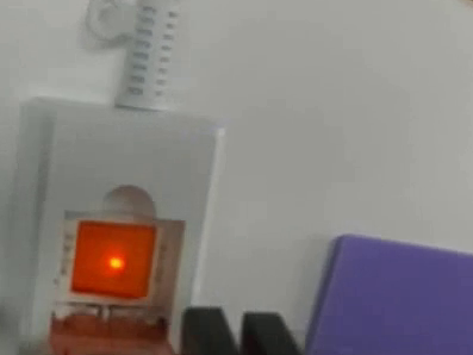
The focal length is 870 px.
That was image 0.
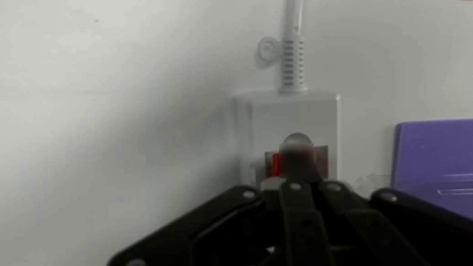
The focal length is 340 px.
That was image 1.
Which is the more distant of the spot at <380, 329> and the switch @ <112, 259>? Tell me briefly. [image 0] The spot at <380, 329>, by depth.
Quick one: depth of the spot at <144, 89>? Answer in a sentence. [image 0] It's about 256 mm away.
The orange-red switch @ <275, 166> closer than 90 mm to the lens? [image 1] no
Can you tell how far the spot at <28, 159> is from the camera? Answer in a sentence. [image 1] It's 184 mm away.
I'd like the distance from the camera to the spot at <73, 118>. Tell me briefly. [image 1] Maybe 184 mm.
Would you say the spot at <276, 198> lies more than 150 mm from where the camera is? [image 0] yes
